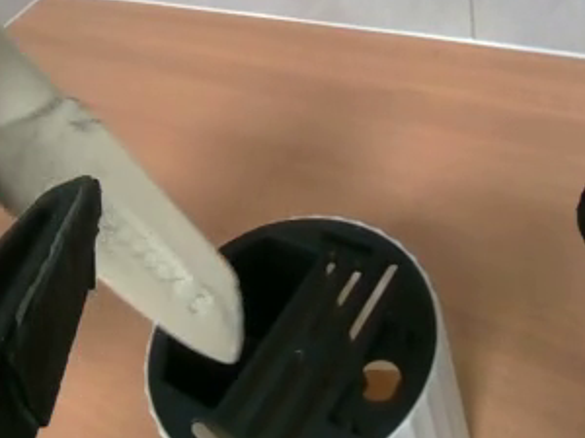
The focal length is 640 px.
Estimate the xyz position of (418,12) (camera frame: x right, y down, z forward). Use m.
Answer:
(0.153, -0.253, 0.774)

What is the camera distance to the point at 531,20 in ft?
2.31

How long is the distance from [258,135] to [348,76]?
0.14 meters

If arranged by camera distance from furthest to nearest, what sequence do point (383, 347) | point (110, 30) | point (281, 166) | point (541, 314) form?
point (110, 30) > point (281, 166) > point (541, 314) > point (383, 347)

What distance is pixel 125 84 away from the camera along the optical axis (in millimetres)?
918

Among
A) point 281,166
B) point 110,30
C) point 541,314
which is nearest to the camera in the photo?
point 541,314

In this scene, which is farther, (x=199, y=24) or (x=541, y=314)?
(x=199, y=24)

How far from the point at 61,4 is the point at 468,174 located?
0.85 metres

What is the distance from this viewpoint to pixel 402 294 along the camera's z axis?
0.31 m

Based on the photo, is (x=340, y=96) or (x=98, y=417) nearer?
(x=98, y=417)

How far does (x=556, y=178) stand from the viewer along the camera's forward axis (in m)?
0.60

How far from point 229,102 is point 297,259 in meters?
0.51

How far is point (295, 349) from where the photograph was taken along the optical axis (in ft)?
1.00

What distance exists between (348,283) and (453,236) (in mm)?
291

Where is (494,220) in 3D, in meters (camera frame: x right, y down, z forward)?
(0.187, 0.002, 0.589)

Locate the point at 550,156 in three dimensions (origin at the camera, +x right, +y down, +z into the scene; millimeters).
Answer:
(254, -62, 624)

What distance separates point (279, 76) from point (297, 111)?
81 millimetres

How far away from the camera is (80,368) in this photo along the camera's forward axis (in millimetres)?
587

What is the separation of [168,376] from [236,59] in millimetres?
641

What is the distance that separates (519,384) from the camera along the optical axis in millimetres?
484

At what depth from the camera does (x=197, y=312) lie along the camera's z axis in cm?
29.4

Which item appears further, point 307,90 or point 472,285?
point 307,90

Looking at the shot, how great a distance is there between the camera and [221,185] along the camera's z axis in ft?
2.36
